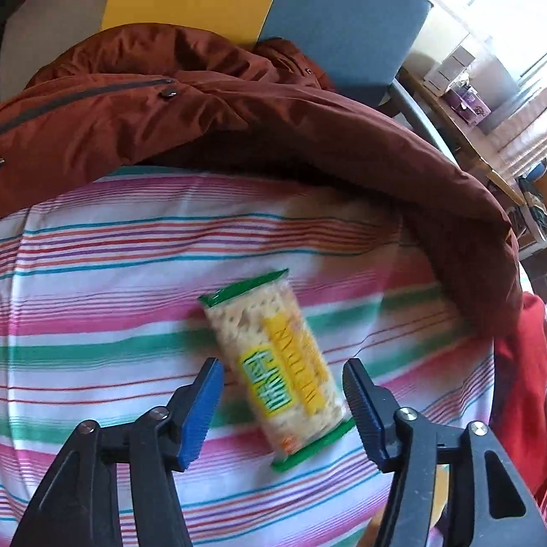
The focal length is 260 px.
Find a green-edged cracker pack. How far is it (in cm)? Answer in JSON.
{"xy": [263, 332], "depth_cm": 13.2}
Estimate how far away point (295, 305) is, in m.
0.14
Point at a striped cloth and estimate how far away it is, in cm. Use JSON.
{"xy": [78, 294], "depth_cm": 11.5}
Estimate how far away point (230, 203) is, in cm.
16.9
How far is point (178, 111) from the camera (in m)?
0.12
